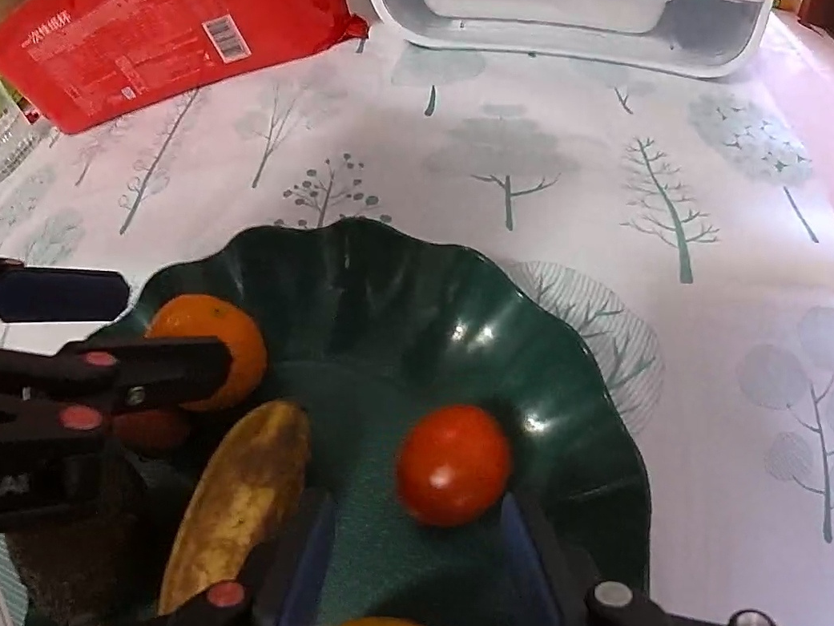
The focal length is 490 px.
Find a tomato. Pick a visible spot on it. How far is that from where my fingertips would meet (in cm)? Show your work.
Where the fingertips would meet: pixel (420, 507), depth ≈ 12.9 cm
Tomato: pixel (453, 475), depth ≈ 13.4 cm
Forward = object depth - fingertip depth = 13.4 - 12.9 = 0.5 cm
Right of the fingertips ≈ 0.9 cm
Down from the fingertips ≈ -0.8 cm
Total distance = √(forward² + right² + down²) = √(0.5² + 0.9² + (-0.8)²) = 1.3 cm
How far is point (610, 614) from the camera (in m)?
0.070
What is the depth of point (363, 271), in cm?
18.0
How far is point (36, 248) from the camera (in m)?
0.265
